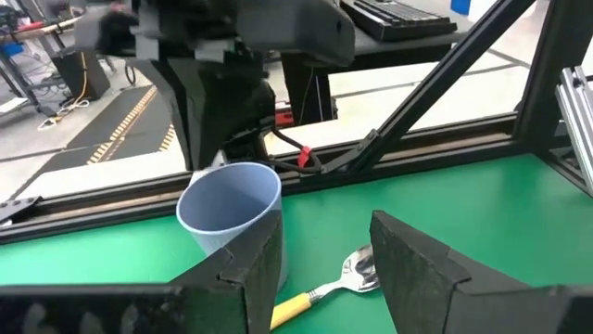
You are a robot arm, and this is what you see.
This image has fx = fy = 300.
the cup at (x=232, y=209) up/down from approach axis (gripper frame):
6.9 centimetres down
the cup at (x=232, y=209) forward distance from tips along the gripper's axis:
14.3 centimetres
